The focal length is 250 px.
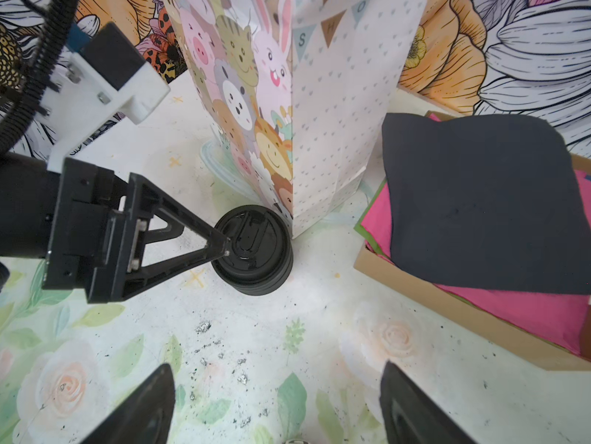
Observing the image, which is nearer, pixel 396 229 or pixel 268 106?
pixel 268 106

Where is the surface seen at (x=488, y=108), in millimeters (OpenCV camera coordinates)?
(283, -156, 397)

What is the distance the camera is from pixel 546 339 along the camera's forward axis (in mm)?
235

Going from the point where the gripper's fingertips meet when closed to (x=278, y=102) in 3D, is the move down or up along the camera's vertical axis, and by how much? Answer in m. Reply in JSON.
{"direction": "up", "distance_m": 0.126}

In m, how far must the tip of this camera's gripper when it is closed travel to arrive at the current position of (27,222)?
0.155

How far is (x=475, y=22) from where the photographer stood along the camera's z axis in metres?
0.346

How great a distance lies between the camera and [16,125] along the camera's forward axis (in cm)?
12.5

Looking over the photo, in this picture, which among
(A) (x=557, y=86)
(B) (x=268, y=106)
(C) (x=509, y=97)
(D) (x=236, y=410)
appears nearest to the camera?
(B) (x=268, y=106)

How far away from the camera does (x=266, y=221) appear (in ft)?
0.890

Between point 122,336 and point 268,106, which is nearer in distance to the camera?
point 268,106

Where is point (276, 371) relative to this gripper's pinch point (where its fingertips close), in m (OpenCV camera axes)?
(-0.014, 0.094, 0.165)

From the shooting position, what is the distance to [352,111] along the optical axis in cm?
20.4

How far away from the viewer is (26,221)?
0.125 meters

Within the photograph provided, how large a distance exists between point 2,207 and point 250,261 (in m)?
0.179

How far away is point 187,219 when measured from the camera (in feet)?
0.543

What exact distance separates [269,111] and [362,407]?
10.55 inches

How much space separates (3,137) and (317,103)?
179mm

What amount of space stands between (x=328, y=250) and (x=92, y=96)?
0.258 m

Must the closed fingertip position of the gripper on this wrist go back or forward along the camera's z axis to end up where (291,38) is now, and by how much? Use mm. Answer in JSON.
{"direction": "forward", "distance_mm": 31}

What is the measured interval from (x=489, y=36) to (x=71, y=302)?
618mm

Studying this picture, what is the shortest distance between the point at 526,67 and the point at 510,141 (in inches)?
4.34

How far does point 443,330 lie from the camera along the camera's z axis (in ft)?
0.901

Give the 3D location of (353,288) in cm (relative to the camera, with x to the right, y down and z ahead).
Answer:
(6.7, 7.3, 29.4)

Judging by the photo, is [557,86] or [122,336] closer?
[122,336]

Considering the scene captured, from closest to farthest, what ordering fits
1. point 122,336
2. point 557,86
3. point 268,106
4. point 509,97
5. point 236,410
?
1. point 268,106
2. point 236,410
3. point 122,336
4. point 557,86
5. point 509,97

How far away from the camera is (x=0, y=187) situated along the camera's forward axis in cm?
11.9

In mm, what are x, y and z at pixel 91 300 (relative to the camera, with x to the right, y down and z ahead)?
(-107, 38, 120)
